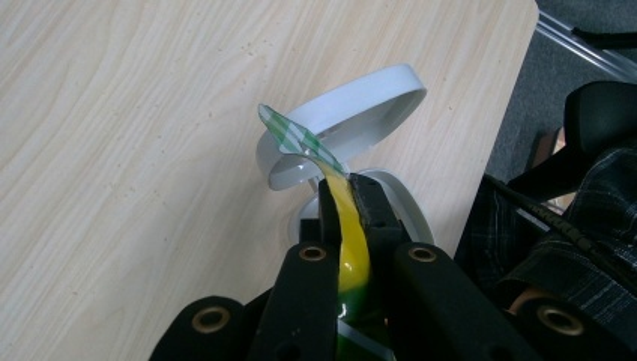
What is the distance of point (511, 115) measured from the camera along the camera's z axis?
1.120 m

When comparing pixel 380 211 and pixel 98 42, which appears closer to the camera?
pixel 380 211

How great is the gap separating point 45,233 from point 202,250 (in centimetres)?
11.9

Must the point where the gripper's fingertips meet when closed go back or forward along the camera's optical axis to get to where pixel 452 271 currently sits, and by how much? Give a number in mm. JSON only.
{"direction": "back", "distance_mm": 48}

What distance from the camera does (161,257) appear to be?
0.261 m

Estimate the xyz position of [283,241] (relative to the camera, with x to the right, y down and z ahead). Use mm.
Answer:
(-30, 51, 277)

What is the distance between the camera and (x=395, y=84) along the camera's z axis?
0.117 m

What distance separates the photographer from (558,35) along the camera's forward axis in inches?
46.57

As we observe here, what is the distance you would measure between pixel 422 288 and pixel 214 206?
0.239m

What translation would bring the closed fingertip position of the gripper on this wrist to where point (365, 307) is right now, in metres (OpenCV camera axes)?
(0.001, 0.022, -0.038)

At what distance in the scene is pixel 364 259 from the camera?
78 mm

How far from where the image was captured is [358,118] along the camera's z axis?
15.7 centimetres

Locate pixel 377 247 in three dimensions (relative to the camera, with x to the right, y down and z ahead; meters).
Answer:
(0.014, 0.016, 0.079)

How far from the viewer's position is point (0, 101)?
263mm

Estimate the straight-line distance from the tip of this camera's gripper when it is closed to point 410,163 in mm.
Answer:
211

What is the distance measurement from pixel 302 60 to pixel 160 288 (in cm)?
23.2

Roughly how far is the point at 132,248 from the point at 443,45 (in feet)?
1.138

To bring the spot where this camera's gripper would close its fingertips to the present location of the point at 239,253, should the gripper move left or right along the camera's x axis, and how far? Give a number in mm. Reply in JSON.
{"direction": "left", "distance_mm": 75}

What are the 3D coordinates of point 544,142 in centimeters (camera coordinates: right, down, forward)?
(77.4, -13.3, 111.1)

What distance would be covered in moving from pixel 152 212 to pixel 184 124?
79 mm

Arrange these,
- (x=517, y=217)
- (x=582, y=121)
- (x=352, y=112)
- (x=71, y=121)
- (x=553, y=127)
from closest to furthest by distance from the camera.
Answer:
1. (x=352, y=112)
2. (x=71, y=121)
3. (x=582, y=121)
4. (x=517, y=217)
5. (x=553, y=127)

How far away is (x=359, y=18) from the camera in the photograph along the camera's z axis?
1.066ft

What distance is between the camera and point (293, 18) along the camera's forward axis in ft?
1.030

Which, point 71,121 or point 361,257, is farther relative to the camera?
point 71,121

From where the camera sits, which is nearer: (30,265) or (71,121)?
(30,265)

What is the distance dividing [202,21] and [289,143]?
0.266 m

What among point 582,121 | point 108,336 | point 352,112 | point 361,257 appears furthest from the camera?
point 582,121
